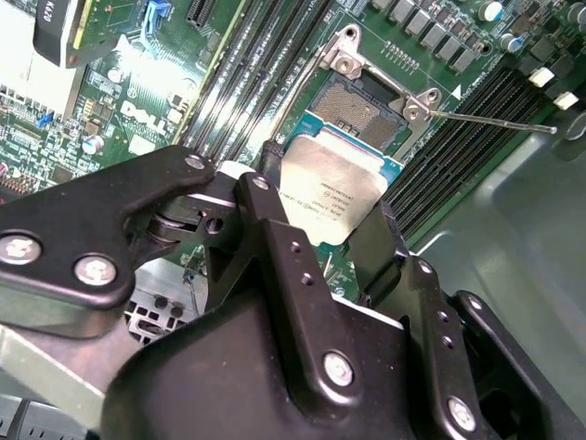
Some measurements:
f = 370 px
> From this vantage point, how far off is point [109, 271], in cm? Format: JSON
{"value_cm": 6.2}
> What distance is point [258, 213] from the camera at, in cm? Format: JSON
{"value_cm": 9.5}
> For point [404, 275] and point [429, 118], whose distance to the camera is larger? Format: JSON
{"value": "point [429, 118]"}
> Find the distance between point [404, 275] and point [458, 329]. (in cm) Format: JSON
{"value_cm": 2.7}
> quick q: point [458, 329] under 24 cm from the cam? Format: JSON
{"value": true}
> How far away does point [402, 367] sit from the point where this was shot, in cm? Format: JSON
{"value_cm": 8.2}
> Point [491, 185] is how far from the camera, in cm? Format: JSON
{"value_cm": 22.3}
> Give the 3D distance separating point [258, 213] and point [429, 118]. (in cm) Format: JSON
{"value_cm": 14.4}
